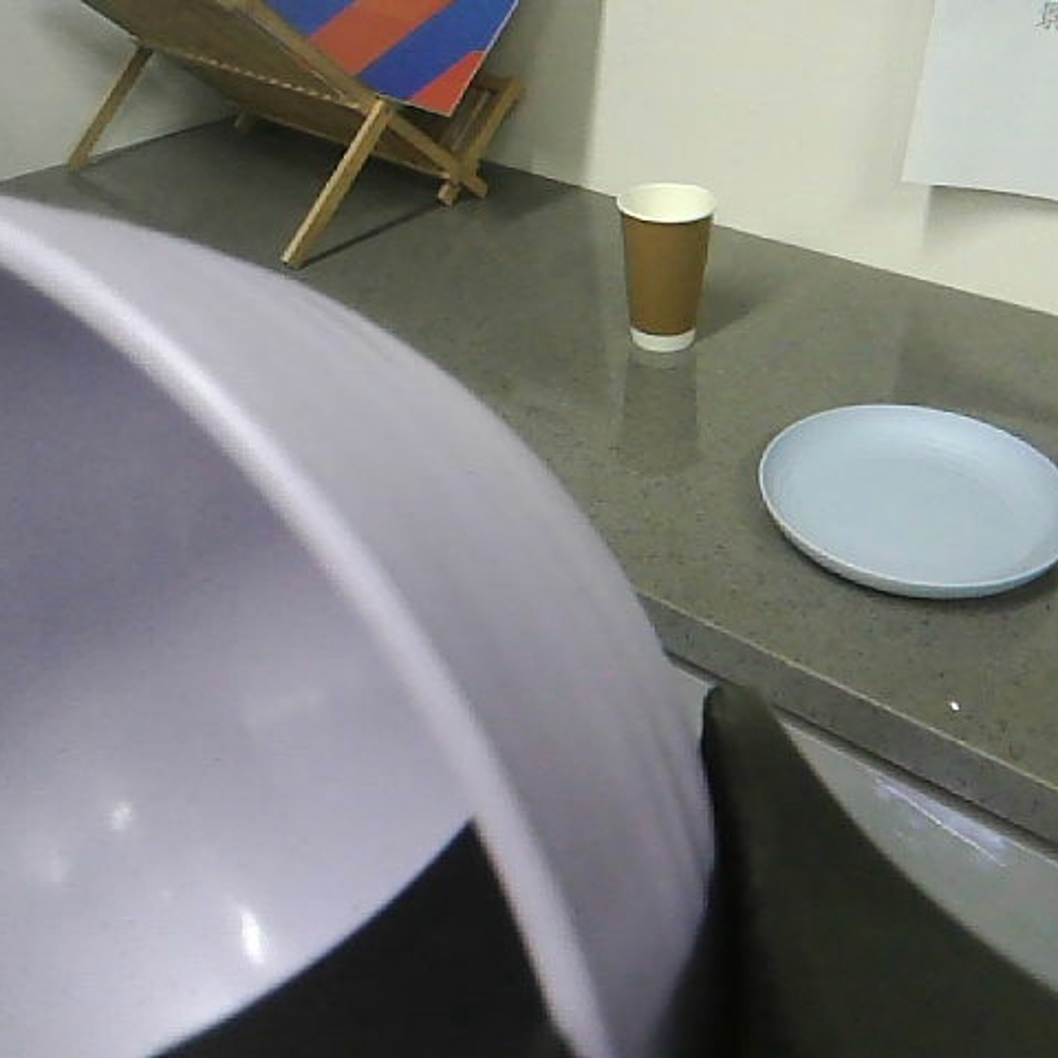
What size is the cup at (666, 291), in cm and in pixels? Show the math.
Real span ≈ 14.8 cm
Opposite edges: (666, 184), (666, 351)
Apparent span = 351 − 184 = 167 px
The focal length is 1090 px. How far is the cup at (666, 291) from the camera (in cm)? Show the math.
Distance = focal length × real span ÷ apparent span = 1090 × 14.8 ÷ 167 = 96.6 cm
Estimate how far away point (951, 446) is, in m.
0.840
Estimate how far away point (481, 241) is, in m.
1.192
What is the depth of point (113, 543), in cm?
14.6
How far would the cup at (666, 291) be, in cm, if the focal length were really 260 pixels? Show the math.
Distance = focal length × real span ÷ apparent span = 260 × 14.8 ÷ 167 = 23.0 cm
